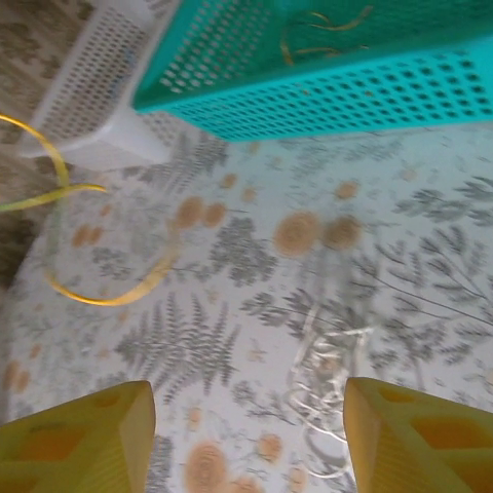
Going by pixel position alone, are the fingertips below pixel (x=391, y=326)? Yes.
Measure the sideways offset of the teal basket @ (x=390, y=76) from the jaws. I'd say 3.6 in to the right.
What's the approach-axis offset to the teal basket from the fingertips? Approximately 7.7 in.
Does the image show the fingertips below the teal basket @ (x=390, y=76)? Yes.
